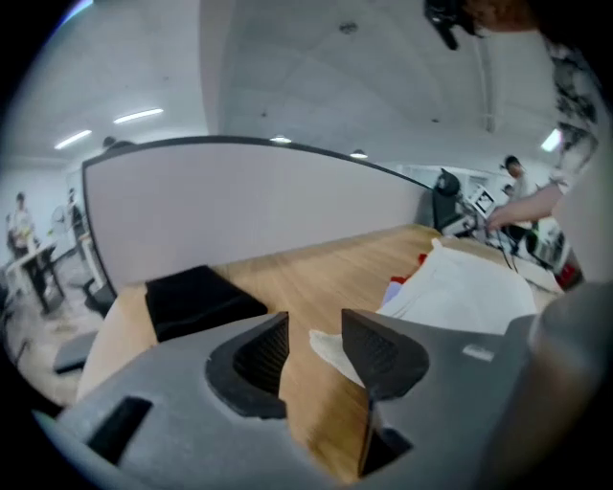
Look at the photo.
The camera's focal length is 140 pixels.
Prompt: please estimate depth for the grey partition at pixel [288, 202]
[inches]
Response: 12.5 in.

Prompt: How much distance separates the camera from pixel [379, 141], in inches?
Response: 176.9 in.

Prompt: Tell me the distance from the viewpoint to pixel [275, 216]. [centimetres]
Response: 31.1 cm.

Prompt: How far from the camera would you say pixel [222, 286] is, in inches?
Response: 7.1 in.

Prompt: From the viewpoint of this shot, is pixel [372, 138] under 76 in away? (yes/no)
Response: No.

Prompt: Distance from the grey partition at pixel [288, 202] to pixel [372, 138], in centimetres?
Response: 630.9 cm.

